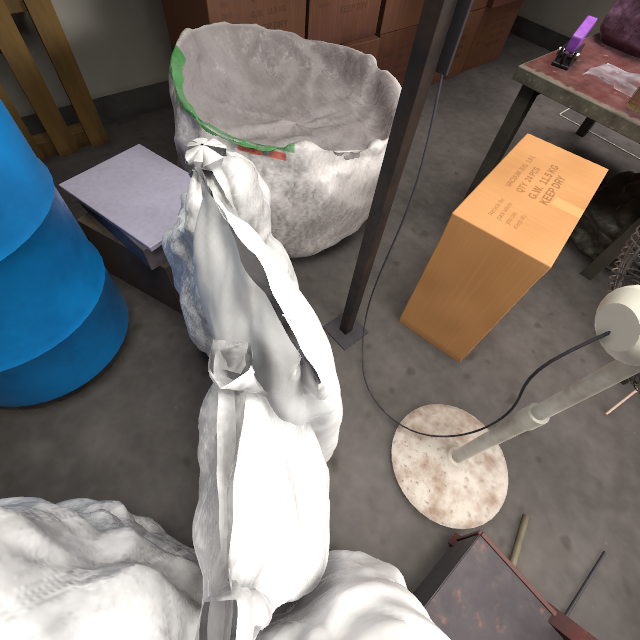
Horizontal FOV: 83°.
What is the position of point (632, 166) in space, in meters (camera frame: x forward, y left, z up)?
(2.431, -2.122, 1.043)

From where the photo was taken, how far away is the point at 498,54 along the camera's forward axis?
3.171 m

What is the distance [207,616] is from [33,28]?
2477 mm

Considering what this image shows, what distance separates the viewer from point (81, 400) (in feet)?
4.126

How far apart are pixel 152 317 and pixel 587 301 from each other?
6.542 ft

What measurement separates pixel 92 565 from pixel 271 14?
2118 millimetres

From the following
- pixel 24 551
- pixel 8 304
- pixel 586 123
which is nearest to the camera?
pixel 24 551

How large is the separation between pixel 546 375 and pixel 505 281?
63.9 centimetres

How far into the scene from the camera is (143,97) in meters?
2.188

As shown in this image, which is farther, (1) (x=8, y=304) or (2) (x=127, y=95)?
(2) (x=127, y=95)

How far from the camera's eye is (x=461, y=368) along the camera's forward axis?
146.5 cm

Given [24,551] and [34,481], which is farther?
[34,481]

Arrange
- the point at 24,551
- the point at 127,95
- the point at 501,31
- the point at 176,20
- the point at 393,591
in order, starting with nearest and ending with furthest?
the point at 24,551
the point at 393,591
the point at 176,20
the point at 127,95
the point at 501,31

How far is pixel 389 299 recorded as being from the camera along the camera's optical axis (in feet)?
5.329

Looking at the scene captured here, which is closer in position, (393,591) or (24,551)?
(24,551)

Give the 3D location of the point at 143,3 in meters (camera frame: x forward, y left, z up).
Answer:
(1.895, 0.934, 1.676)

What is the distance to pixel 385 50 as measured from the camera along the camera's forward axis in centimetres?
227.7

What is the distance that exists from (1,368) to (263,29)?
5.494 ft

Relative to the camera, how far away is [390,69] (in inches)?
95.30

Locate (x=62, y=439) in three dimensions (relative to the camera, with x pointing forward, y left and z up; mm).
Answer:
(1184, 851, -395)

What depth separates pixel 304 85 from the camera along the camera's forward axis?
1.697 m

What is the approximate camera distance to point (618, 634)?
1.036 meters

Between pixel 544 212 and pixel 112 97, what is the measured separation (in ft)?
7.689
